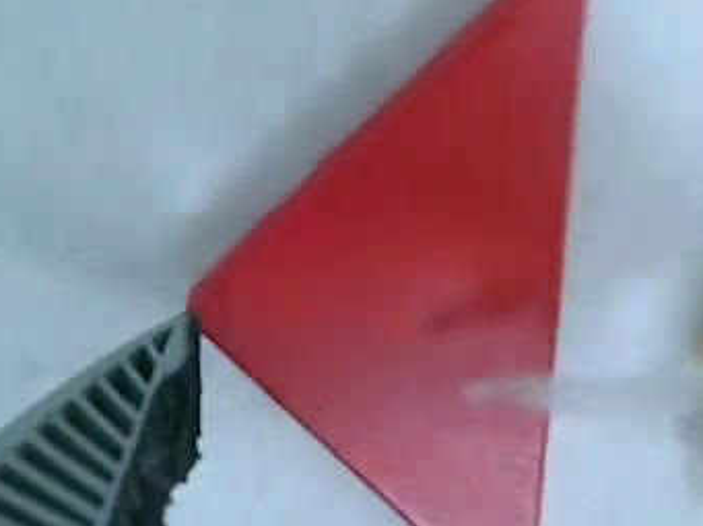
Checking the surface at 347,19 against the surface at 565,351, the farther from the camera turns out to be the surface at 565,351.
Looking through the camera, the surface at 19,390 is about 0.123 m away.
In this image, the depth of the surface at 372,291 is roughly 0.121 m.
Along the camera's viewing axis, the surface at 489,277 is 0.123 m out.
From the red triangle at 436,322 to the surface at 19,390 it is 0.056 m.
Looking through the camera, the red triangle at 436,322 is about 0.124 m away.
